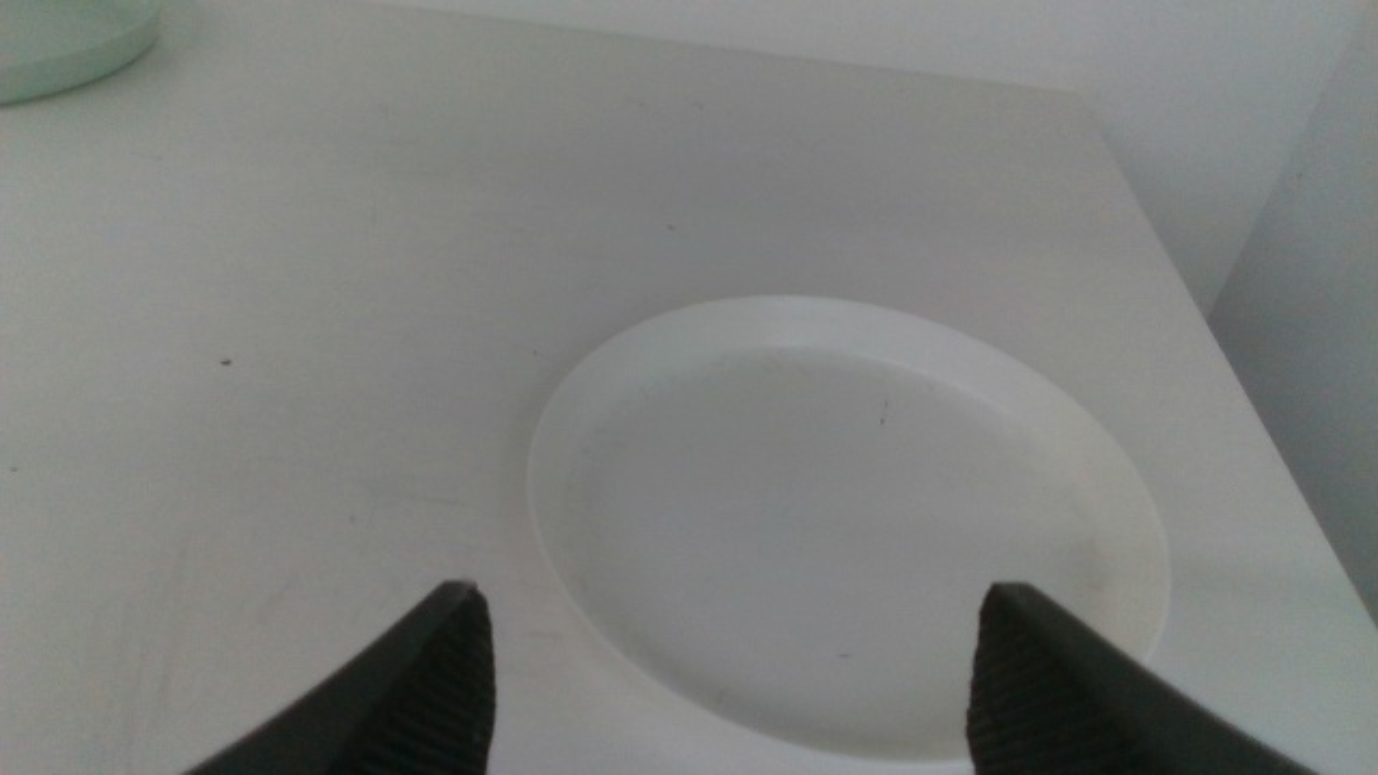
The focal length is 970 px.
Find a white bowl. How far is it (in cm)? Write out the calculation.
Position in the image: (851, 530)
Opposite edges: (533, 449), (1166, 607)
Apparent span = sqrt((1166 - 533)**2 + (607 - 449)**2) = 652 px
True span ~ 18.7 cm
Distance = focal length * true span / apparent span = 970 * 18.7 / 652 = 27.8 cm
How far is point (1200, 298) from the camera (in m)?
0.699
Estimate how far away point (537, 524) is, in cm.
27.5
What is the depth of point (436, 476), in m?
0.303
